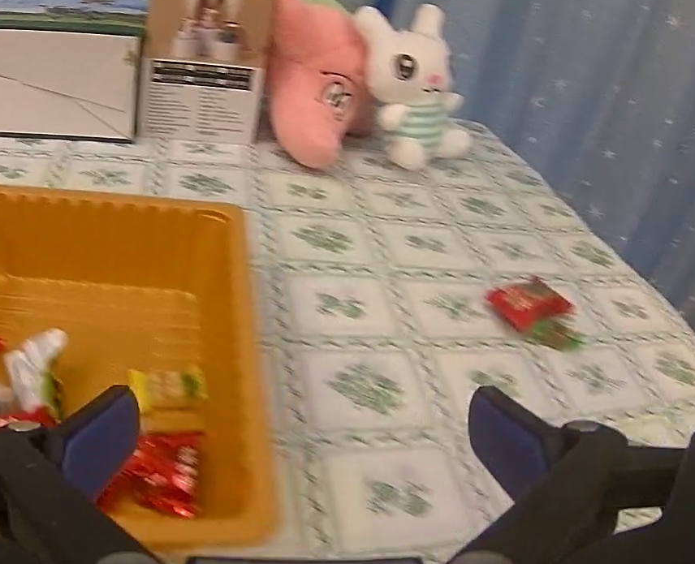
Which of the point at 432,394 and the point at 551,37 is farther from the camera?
the point at 551,37

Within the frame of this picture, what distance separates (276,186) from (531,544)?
0.562 m

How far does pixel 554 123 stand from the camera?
0.992 m

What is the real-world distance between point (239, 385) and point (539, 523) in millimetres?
252

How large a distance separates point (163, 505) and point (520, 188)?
601 millimetres

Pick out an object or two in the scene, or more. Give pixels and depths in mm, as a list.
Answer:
- tall carton [208, 56]: 610 mm
- red snack packet [528, 299]: 497 mm
- white bunny plush [415, 84]: 659 mm
- white box [21, 80]: 550 mm
- small green-and-red snack [557, 337]: 491 mm
- pink plush [321, 101]: 663 mm

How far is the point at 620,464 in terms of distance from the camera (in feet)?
0.287

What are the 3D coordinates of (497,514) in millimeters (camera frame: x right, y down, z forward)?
(93, 142, 344)

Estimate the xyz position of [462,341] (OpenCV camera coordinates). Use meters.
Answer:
(0.091, 0.047, 0.475)

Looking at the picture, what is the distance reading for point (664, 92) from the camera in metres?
0.917

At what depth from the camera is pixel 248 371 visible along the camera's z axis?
314 millimetres

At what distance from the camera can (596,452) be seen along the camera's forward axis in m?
0.090

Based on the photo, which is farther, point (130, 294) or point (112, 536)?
point (130, 294)

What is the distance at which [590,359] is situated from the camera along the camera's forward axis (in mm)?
491

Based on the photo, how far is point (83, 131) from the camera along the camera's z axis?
59.9 centimetres

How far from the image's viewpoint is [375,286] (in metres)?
0.509

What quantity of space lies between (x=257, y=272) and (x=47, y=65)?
1.078 ft

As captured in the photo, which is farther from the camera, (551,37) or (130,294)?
(551,37)
